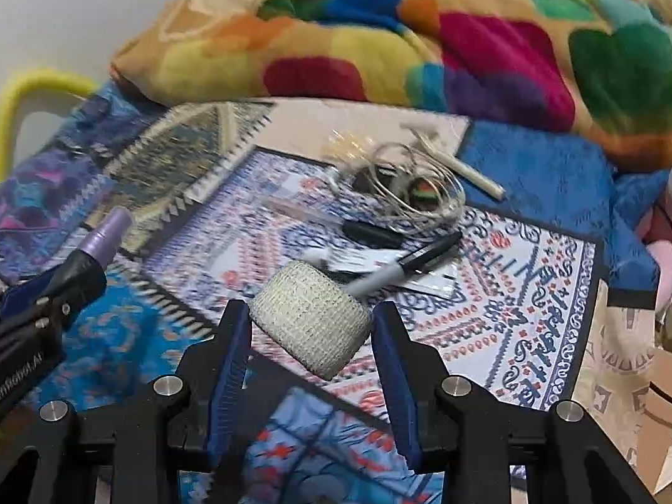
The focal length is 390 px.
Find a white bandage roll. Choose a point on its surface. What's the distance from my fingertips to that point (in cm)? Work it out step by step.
Where the fingertips would meet: pixel (309, 324), depth ≈ 12.9 cm
White bandage roll: pixel (302, 308), depth ≈ 11.2 cm
Ahead = object depth - fingertip depth = 11.2 - 12.9 = -1.7 cm
Right of the fingertips ≈ -0.2 cm
Down from the fingertips ≈ -1.0 cm
Distance = √(ahead² + right² + down²) = √((-1.7)² + (-0.2)² + (-1.0)²) = 2.0 cm
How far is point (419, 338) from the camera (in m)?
0.217
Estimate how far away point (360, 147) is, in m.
0.346
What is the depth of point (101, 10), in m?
1.123
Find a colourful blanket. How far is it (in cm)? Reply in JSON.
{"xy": [608, 56], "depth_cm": 29.0}
